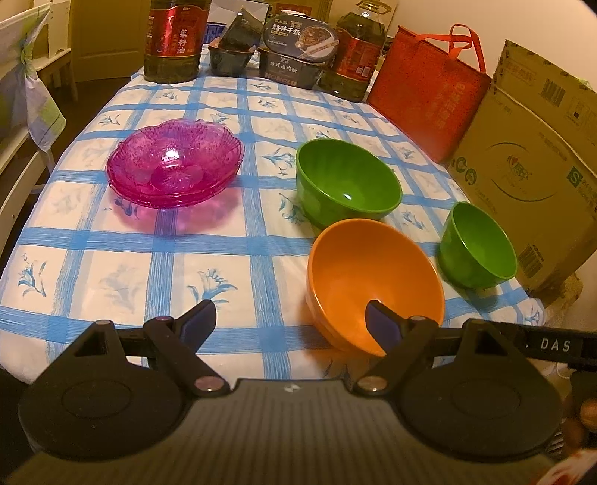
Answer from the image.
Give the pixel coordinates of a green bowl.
(346, 186)
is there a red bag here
yes
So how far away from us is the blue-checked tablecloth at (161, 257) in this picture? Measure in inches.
11.3 inches
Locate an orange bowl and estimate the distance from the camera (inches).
(373, 276), 12.6 inches
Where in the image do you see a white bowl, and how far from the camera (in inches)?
no white bowl visible
